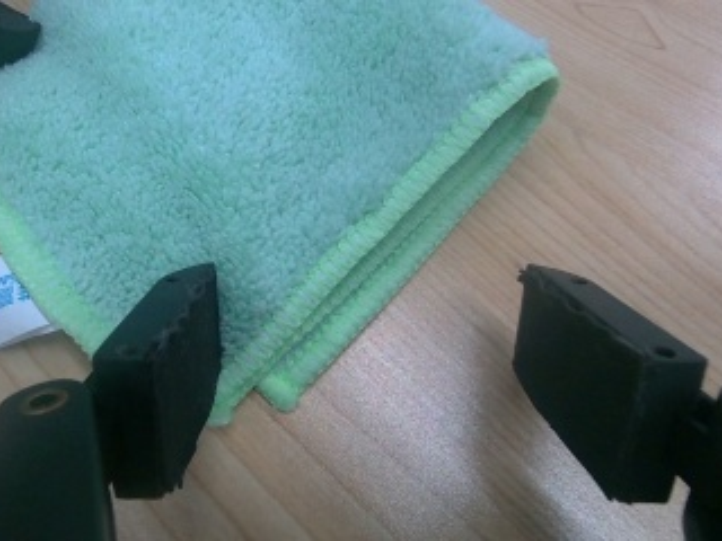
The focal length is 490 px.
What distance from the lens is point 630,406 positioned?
67 mm

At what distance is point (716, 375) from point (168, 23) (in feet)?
0.500

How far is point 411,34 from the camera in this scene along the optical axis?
11.9 centimetres

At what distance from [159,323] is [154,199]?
3.9 centimetres

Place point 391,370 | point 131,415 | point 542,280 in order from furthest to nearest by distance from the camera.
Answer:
1. point 391,370
2. point 542,280
3. point 131,415

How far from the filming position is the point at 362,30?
11.8 centimetres

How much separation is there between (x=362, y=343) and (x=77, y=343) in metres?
0.058

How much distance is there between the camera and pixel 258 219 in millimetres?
95

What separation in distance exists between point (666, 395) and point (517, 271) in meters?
0.059

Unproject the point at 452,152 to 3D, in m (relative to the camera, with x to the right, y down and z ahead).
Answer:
(0.017, -0.023, 0.095)

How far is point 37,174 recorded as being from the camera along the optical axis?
0.103 metres

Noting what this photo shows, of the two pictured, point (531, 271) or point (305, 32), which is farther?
point (305, 32)

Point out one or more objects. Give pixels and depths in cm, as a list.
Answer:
- green cloth (222, 145): 10.0 cm

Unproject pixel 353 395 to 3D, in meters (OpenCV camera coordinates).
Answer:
(-0.002, 0.027, 0.106)

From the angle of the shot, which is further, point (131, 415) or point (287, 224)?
point (287, 224)

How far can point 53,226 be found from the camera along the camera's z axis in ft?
0.322

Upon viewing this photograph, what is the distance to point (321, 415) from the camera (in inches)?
4.09

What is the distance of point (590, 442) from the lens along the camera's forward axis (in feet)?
0.244
